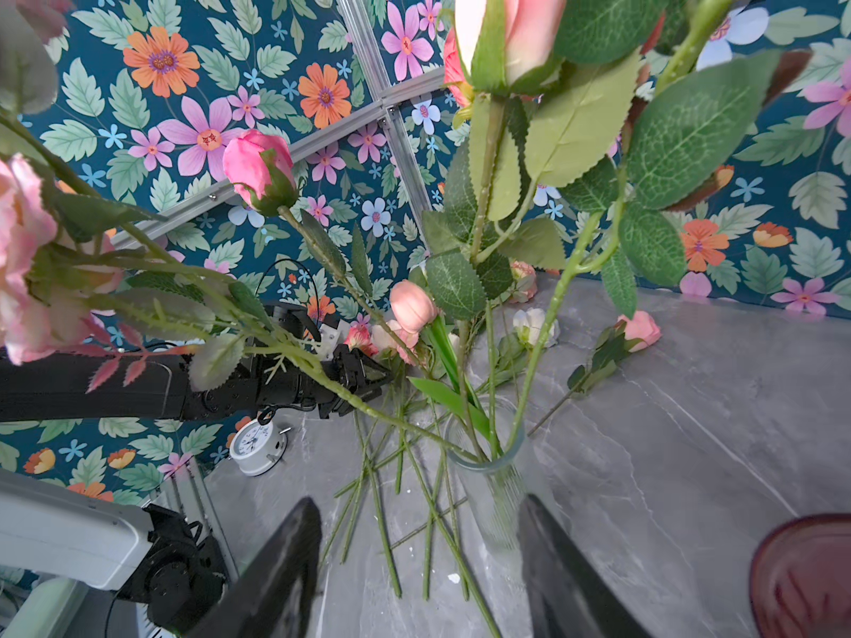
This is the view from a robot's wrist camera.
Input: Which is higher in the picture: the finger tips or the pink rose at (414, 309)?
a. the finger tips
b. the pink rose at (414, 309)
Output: b. the pink rose at (414, 309)
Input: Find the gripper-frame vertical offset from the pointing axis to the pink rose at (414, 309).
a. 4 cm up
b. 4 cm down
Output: b. 4 cm down
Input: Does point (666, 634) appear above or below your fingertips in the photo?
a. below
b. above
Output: a. below
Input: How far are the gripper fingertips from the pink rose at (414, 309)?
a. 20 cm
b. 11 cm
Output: a. 20 cm
